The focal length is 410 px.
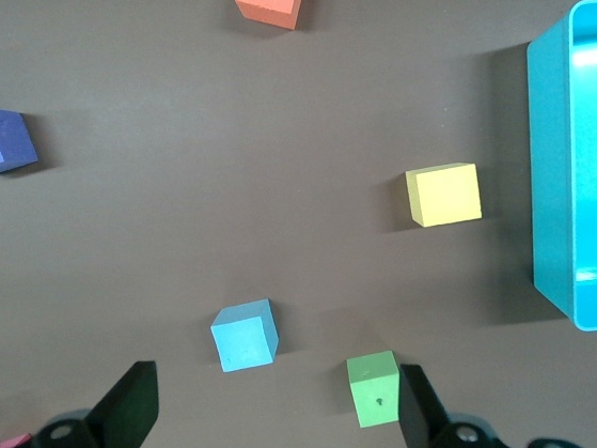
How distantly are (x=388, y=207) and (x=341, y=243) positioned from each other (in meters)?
0.072

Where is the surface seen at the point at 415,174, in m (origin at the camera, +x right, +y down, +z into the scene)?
(0.126, -0.053, 0.441)

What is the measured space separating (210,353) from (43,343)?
0.750 feet

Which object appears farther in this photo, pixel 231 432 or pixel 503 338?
pixel 231 432

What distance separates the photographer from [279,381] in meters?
0.554

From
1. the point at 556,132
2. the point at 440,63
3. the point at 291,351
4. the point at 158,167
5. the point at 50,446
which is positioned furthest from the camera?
the point at 291,351

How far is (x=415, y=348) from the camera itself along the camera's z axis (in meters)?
0.536

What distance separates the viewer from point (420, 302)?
525 millimetres

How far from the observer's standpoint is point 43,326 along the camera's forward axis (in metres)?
0.558

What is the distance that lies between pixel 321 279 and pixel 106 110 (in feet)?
1.103

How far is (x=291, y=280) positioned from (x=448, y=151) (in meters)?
0.250

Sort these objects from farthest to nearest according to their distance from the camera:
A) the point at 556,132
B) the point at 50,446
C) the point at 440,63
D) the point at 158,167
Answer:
the point at 158,167 > the point at 440,63 > the point at 556,132 > the point at 50,446

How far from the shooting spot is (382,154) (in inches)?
19.50

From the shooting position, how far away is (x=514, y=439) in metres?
0.553

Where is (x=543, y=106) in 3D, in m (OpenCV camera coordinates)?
(0.266, -0.128, 0.439)

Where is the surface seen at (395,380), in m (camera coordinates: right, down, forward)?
(0.115, 0.184, 0.483)

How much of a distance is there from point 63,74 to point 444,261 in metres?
0.519

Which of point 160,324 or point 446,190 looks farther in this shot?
point 160,324

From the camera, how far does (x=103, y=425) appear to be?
0.374 ft

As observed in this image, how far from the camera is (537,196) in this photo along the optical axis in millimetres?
475

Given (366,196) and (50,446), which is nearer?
(50,446)

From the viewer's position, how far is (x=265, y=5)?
1.374 feet

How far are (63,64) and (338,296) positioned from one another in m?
0.438
